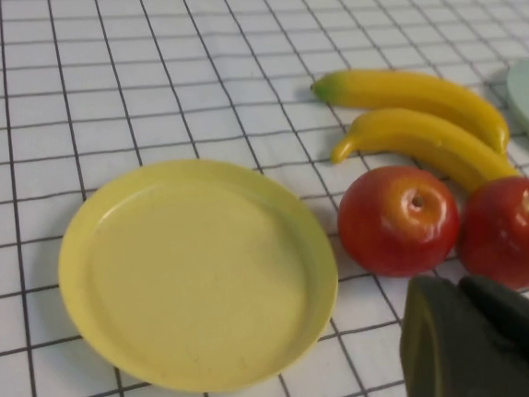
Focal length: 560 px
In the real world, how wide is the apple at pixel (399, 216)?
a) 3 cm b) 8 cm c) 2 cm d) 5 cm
b

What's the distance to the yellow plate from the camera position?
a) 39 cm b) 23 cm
a

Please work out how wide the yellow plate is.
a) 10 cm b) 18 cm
b

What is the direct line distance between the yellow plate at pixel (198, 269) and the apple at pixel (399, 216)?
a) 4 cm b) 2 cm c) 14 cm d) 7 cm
c

